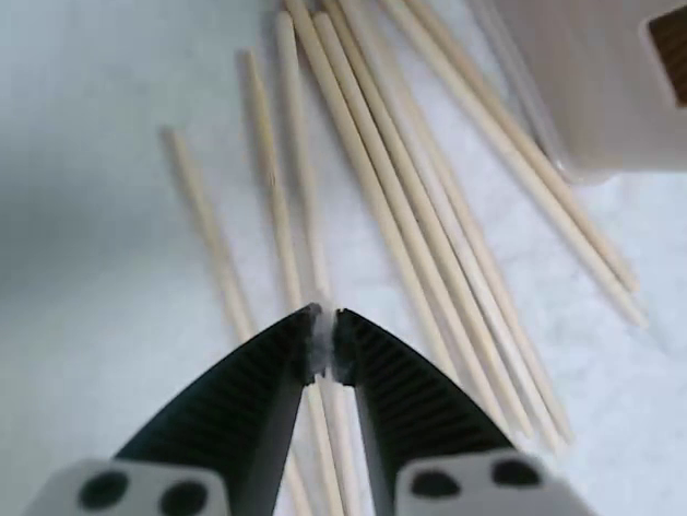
What's the depth of pixel (x=457, y=336) in this frame (cm)? Reply in plain English.
18.2 centimetres or so.
Looking at this photo, what's the depth of pixel (x=369, y=26) (cm)? Reply in plain English.
Maybe 17.6 centimetres.
Out of pixel (x=104, y=488) and pixel (x=16, y=466), which one is the farther away? Reply in plain English.
Pixel (x=16, y=466) lies farther out.
please estimate depth for pixel (x=534, y=101)
Report lengths in cm. Reply in plain English.
It's roughly 18.7 centimetres from the lens.
Need depth of pixel (x=451, y=210) from the camera. Report lengths in cm. Reply in plain English.
Around 18.9 centimetres.
What is the depth value of pixel (x=177, y=48) (cm)? Reply in plain English.
Roughly 17.5 centimetres.
Estimate the true distance between pixel (x=457, y=336) and pixel (x=451, y=210). Report lengths in cm. Reply in plain English.
Roughly 4.8 centimetres.
